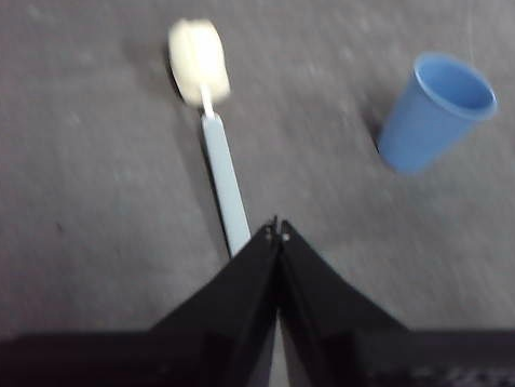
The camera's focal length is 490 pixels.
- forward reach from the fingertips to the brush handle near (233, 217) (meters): 0.239
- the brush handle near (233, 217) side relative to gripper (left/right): left
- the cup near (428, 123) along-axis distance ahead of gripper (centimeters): 31.4
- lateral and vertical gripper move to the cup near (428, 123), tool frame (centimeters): right: 13.9, down: 7.5
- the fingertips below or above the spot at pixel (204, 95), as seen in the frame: below
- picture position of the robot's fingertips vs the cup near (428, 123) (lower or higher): lower
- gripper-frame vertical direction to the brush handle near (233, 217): down
